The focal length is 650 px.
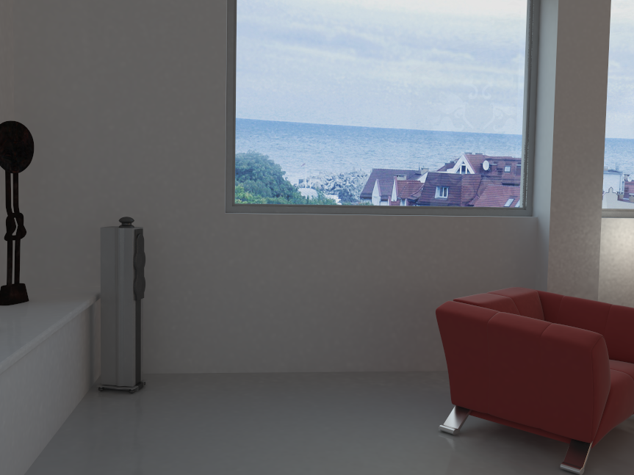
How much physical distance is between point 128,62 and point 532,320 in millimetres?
3237

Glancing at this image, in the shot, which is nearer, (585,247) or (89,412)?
(89,412)

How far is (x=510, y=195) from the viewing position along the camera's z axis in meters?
5.17

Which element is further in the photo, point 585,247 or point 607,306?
point 585,247

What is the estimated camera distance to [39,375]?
3.32 meters

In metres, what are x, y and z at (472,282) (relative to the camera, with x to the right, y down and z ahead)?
(1.19, 0.34, 5.05)

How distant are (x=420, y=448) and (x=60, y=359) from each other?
208 centimetres

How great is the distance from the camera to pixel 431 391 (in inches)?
179

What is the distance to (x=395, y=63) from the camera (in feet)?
16.4

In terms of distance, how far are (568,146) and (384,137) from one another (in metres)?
1.35

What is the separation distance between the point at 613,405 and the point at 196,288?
2.84 m

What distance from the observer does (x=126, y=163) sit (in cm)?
470

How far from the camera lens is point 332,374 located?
4.91 metres

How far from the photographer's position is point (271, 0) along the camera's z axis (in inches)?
191

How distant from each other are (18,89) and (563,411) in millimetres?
4084

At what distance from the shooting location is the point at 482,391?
373cm

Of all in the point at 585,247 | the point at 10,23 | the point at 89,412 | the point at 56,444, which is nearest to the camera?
the point at 56,444

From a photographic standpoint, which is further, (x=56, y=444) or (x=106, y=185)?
(x=106, y=185)

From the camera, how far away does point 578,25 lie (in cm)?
479

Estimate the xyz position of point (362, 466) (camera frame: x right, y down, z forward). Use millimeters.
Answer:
(229, 1153, 3301)

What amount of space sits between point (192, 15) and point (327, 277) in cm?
215

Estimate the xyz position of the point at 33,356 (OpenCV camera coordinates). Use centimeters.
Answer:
(-141, 59, 322)

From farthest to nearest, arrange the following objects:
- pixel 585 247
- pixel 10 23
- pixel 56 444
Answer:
pixel 585 247
pixel 10 23
pixel 56 444
